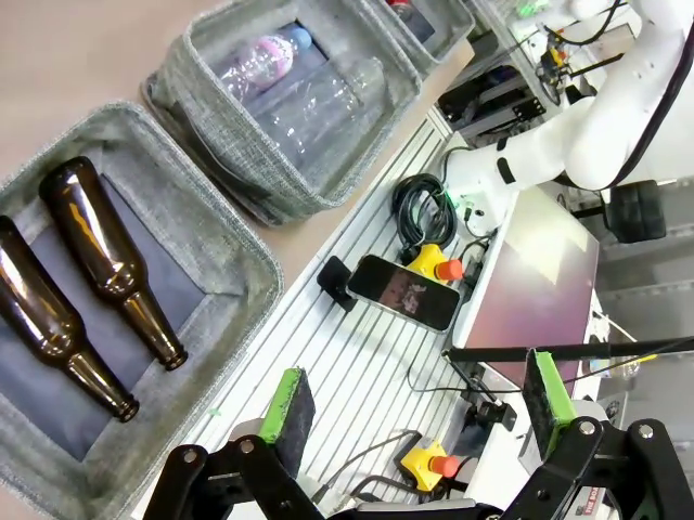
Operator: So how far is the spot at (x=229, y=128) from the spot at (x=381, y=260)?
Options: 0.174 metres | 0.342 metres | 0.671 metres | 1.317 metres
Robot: 0.342 metres
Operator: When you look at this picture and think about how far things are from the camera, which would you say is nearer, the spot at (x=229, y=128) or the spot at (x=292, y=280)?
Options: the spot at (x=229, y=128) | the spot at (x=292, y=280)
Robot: the spot at (x=229, y=128)
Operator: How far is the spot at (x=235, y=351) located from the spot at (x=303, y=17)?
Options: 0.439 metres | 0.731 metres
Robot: 0.439 metres
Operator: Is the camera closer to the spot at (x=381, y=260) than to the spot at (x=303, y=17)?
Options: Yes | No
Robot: No
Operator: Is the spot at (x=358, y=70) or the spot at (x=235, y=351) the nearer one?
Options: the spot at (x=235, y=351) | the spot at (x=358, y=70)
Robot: the spot at (x=235, y=351)
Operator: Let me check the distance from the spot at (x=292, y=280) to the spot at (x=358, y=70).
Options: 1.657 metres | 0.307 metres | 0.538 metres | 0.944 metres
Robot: 0.307 metres
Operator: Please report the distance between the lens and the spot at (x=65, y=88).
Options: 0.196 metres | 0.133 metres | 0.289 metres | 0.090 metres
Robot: 0.289 metres
